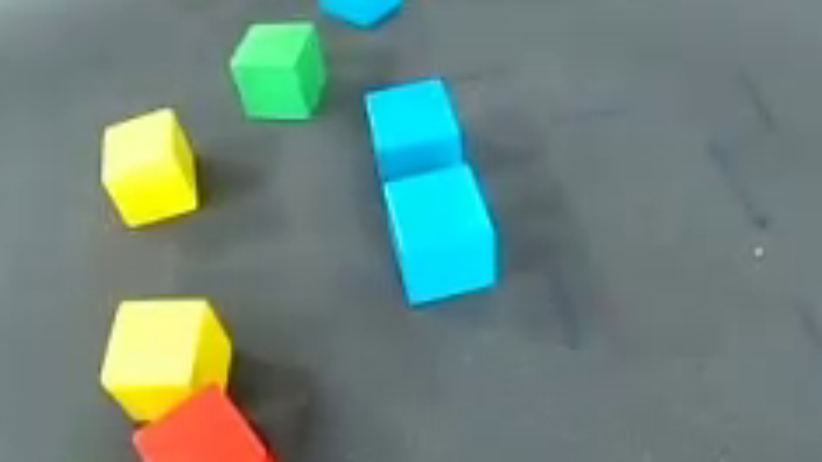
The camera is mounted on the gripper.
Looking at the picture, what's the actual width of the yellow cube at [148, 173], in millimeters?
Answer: Something like 35mm.
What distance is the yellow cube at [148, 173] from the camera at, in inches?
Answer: Its depth is about 10.7in.
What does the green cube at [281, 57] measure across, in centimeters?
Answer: The green cube at [281, 57]: about 3.8cm.
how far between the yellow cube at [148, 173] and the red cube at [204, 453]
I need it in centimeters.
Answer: Around 12.2cm, point to point.
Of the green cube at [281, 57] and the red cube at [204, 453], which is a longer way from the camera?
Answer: The green cube, I'd say.
